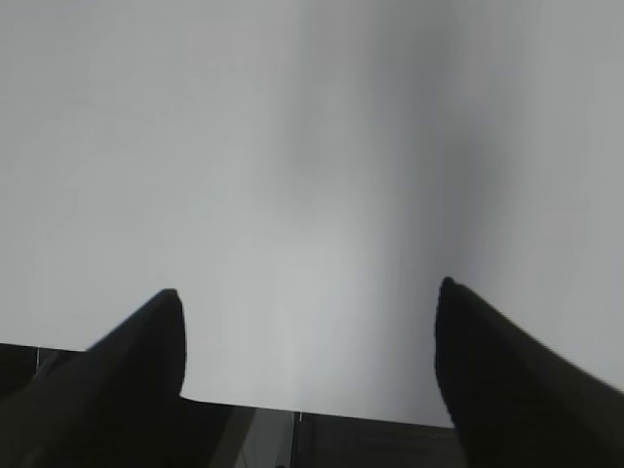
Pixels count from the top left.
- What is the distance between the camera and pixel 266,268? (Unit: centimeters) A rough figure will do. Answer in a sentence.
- Measured from the camera, pixel 266,268 is 30 cm away.
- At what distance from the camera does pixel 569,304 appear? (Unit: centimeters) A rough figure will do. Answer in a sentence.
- Seen from the camera, pixel 569,304 lies at a depth of 29 cm.
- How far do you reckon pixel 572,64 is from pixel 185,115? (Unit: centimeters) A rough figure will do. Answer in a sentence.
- distance from pixel 572,64 to pixel 185,115 is roughly 23 cm
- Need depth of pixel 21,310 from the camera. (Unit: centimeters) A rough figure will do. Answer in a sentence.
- Pixel 21,310 sits 31 cm from the camera.
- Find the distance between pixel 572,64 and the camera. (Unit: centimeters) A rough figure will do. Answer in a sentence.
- The distance between the lens and pixel 572,64 is 28 cm.
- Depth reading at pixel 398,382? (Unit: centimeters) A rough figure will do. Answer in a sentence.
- The distance between the lens and pixel 398,382 is 30 cm.
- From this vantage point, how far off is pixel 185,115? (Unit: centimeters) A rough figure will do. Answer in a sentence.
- The camera is separated from pixel 185,115 by 30 cm.
